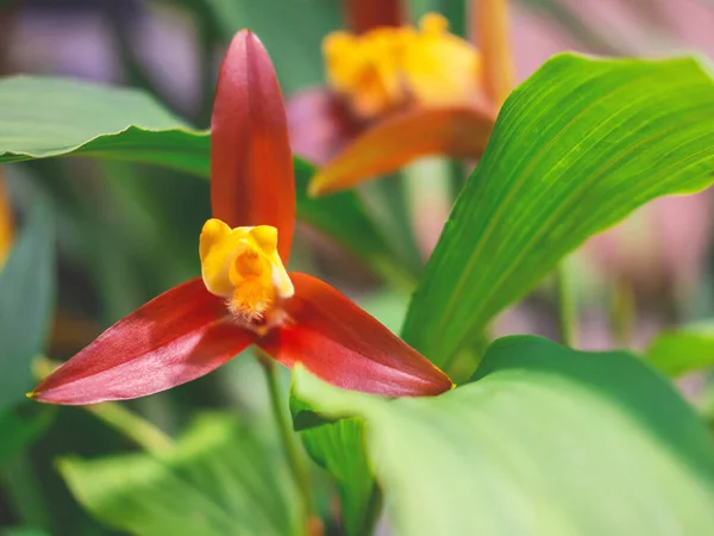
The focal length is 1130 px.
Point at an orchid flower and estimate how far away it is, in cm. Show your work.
Position in the image: (244, 276)
Endpoints: (212, 369), (265, 51)
Size in pixels = √((265 − 212)² + (369 − 51)²) = 322 px
Actual size ≈ 6.5 cm
Depth = focal length × actual size ÷ size in pixels = 1130 × 6.5 ÷ 322 = 22.8 cm
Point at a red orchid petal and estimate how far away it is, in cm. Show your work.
Position in the image: (251, 144)
Endpoints: (239, 32), (285, 261)
Size in pixels = √((285 − 239)² + (261 − 32)²) = 234 px
Actual size ≈ 4.9 cm
Depth = focal length × actual size ÷ size in pixels = 1130 × 4.9 ÷ 234 = 23.7 cm
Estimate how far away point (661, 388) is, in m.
0.20
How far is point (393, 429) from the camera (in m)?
0.18
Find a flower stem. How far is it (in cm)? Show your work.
Position in the image: (287, 435)
Endpoints: (261, 351), (309, 518)
Size in pixels = √((309 − 261)² + (518 − 351)²) = 174 px
Actual size ≈ 4.1 cm
Depth = focal length × actual size ÷ size in pixels = 1130 × 4.1 ÷ 174 = 26.6 cm
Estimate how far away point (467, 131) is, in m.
0.32
